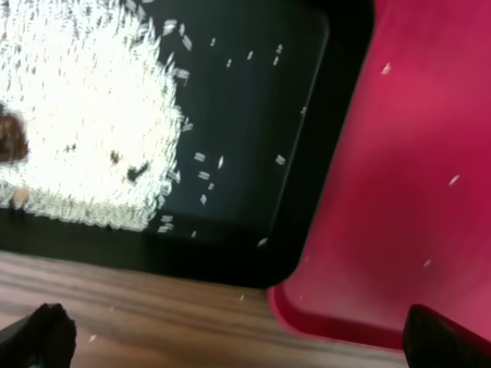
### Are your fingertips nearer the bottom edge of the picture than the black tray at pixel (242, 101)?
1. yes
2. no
1. yes

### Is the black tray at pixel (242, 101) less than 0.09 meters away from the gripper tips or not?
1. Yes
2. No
2. No

